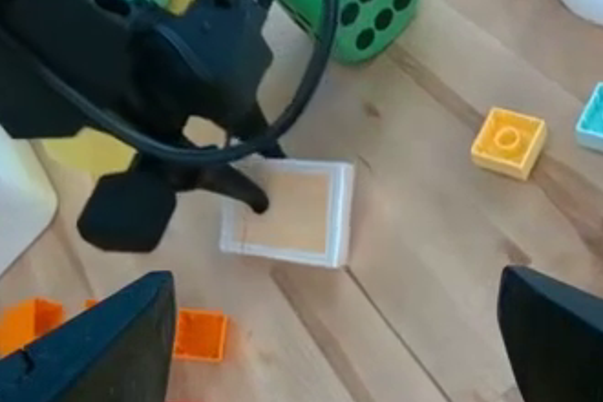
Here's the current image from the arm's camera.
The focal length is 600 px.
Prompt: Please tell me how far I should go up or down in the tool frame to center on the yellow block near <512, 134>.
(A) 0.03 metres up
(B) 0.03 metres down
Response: (B) 0.03 metres down

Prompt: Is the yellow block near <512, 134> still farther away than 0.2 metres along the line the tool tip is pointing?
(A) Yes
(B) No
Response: (A) Yes

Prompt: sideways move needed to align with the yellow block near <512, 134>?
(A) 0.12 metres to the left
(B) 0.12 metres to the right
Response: (B) 0.12 metres to the right

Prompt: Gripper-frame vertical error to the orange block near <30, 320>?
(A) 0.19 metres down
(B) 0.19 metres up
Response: (A) 0.19 metres down

